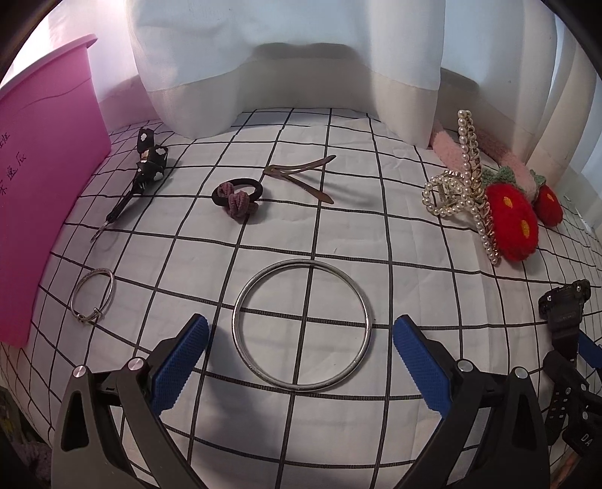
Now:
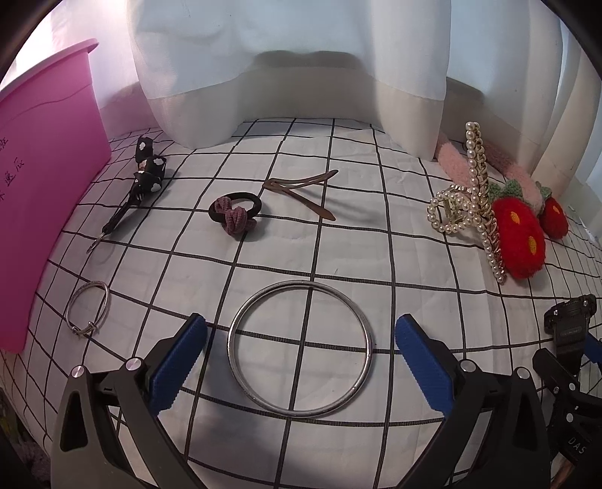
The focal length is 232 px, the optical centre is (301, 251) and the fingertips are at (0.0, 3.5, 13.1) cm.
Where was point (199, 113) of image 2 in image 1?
[199, 104]
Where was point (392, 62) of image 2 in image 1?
[388, 53]
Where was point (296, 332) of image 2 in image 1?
[299, 307]
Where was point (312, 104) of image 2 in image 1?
[310, 94]
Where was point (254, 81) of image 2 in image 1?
[253, 73]
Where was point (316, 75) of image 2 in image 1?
[314, 66]
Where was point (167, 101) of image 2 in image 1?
[168, 93]
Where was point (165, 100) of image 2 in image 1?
[166, 92]
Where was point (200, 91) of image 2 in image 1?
[201, 82]
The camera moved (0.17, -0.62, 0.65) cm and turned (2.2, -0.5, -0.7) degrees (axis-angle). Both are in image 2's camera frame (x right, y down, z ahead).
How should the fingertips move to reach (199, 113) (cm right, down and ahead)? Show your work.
Match in image 1: (199, 104)
Lens distortion: too large to triangulate
Depth ~ 18.4 cm
Right of the camera ~ -10.2 cm
Down from the camera ~ -13.7 cm
From the fingertips = (right, down, depth) - fingertips = (-10.2, -13.7, 18.4) - (0.0, 3.5, 13.1) = (-10.2, -17.2, 5.3) cm
Between the fingers? no
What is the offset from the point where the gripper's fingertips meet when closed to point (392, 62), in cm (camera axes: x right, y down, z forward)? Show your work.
Match in image 1: (388, 53)
Lens distortion: too large to triangulate
Depth ~ 14.1 cm
Right of the camera ~ 8.0 cm
Down from the camera ~ -16.7 cm
From the fingertips = (right, down, depth) - fingertips = (8.0, -16.7, 14.1) - (0.0, 3.5, 13.1) = (8.0, -20.2, 1.0) cm
Between the fingers? no
